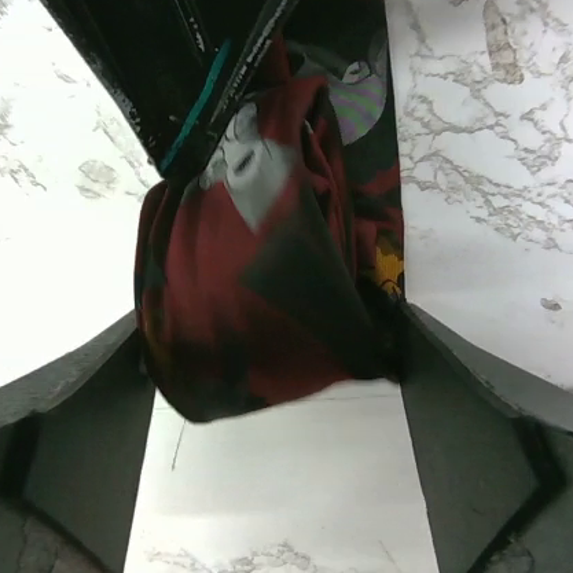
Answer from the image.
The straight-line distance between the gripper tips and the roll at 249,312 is 26 mm.
